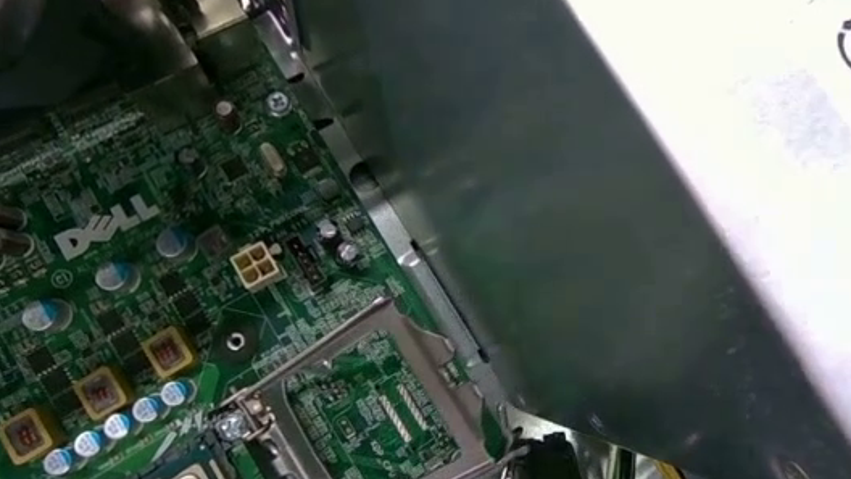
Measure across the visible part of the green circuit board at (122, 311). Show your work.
Physical size ≈ 9.8 cm
Edges: (16, 140), (200, 437)
Size in pixels = √((200 - 16)² + (437 - 140)²) = 349 px
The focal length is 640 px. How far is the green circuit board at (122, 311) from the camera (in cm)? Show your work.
Depth = focal length · physical size / size in pixels = 640 · 9.8 / 349 = 18.0 cm
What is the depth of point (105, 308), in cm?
17.2
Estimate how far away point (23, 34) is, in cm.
12.0
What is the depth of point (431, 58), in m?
0.10
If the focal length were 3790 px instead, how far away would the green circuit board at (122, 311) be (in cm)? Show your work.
Depth = focal length · physical size / size in pixels = 3790 · 9.8 / 349 = 106.4 cm
